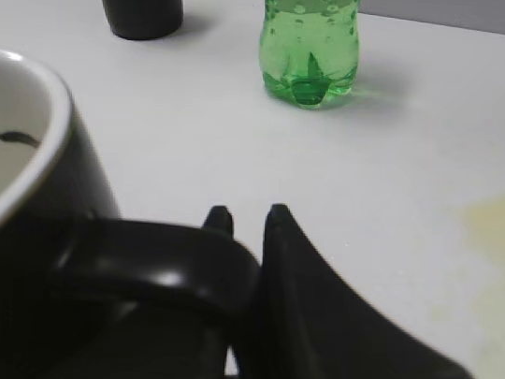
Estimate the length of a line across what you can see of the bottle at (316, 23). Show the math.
True size ≈ 5.1 cm
Edges: (264, 23), (356, 23)
Size in the image = 356 − 264 = 92 px
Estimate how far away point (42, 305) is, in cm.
6.8
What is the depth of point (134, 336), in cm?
6.6
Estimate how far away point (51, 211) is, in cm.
6.8
